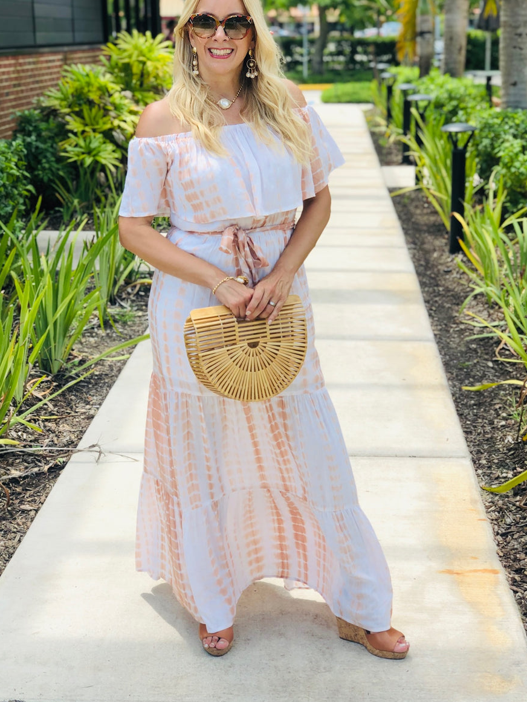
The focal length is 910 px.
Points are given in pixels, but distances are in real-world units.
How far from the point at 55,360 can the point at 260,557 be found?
86.3 inches

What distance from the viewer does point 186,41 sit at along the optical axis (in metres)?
2.42

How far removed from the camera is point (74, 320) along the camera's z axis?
16.5 feet

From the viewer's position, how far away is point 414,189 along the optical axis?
10668mm

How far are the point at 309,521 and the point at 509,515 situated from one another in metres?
1.13

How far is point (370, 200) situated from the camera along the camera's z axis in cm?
991

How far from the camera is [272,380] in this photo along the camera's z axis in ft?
7.76

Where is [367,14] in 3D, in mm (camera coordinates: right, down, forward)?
(4350, -14117, 38107)

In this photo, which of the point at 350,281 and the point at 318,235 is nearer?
the point at 318,235

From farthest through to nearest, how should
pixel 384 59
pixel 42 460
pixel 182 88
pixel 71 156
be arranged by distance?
pixel 384 59
pixel 71 156
pixel 42 460
pixel 182 88

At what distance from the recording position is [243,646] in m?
2.67

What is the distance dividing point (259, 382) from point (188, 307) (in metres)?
0.30

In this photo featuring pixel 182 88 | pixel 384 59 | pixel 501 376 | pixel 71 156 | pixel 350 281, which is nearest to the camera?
pixel 182 88

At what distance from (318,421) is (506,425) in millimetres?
1952

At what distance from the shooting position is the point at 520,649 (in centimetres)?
265

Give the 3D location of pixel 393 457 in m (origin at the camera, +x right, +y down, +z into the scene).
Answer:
(0.56, 0.46, 3.97)

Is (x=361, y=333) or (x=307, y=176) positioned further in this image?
(x=361, y=333)

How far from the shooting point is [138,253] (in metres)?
2.43

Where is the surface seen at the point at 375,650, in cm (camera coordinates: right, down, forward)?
(32, 86, 262)

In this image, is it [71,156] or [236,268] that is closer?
[236,268]

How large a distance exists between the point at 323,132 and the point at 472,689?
1598 millimetres

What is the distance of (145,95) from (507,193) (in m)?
4.89

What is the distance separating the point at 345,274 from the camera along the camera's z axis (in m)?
7.03
